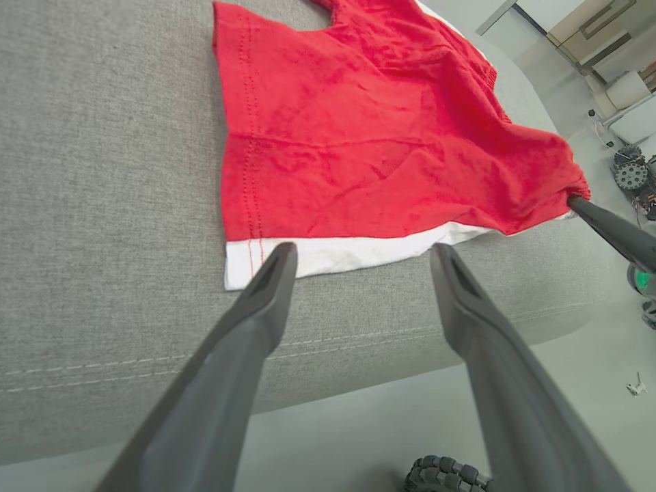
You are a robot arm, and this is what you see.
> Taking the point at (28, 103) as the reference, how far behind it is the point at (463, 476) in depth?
29.1cm
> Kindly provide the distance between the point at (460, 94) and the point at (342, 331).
19.2cm
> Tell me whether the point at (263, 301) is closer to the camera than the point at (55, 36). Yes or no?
yes
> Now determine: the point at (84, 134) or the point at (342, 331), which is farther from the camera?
the point at (342, 331)
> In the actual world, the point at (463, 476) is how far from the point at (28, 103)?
54.3cm
